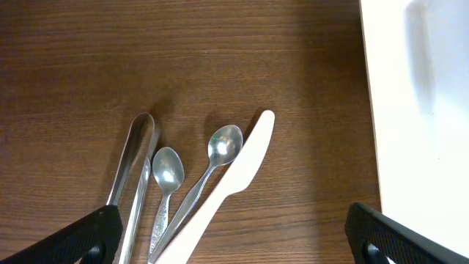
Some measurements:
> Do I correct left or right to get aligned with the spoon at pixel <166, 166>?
left
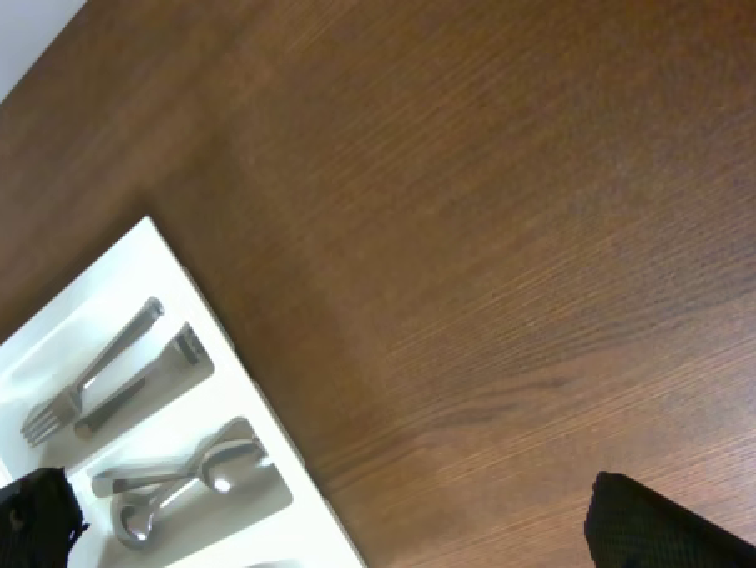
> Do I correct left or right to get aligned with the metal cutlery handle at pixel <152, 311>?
left
